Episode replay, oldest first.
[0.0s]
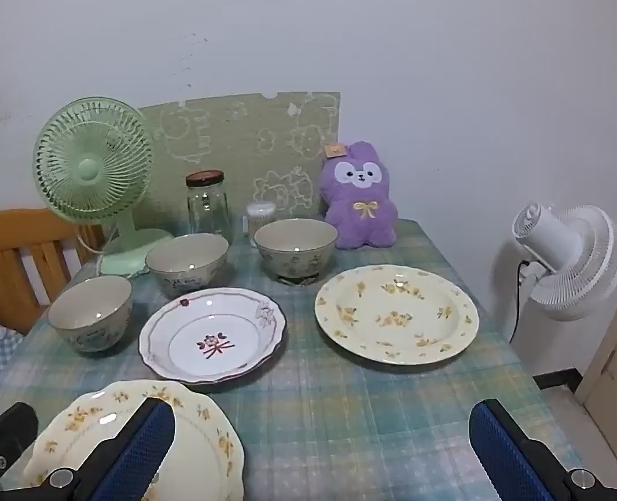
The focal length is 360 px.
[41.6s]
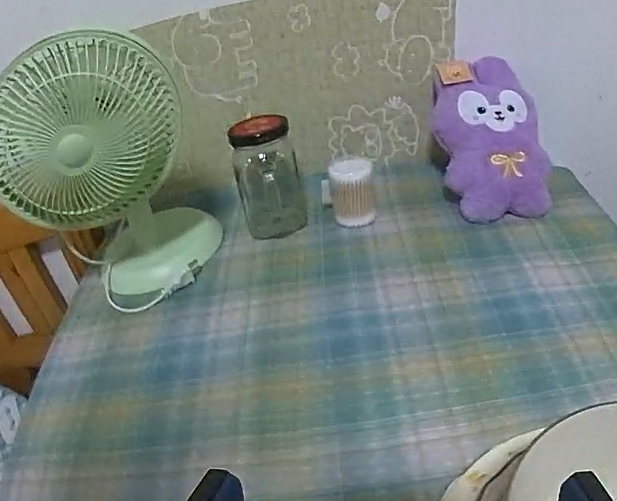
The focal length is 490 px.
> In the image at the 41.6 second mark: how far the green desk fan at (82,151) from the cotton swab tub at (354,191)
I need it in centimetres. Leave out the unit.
31.1
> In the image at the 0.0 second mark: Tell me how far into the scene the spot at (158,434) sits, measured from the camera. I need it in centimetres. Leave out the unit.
8.7
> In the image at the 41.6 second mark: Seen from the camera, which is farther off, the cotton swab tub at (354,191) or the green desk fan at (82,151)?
cotton swab tub
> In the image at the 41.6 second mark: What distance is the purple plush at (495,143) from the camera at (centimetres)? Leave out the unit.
55.4
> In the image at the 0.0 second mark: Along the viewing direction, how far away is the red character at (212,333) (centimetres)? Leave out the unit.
42.9
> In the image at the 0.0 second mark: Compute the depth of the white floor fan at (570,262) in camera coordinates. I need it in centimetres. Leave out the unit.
63.3
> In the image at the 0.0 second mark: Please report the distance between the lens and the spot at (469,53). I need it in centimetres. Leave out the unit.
63.7
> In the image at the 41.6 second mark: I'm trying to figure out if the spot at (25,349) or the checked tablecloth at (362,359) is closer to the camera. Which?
checked tablecloth at (362,359)
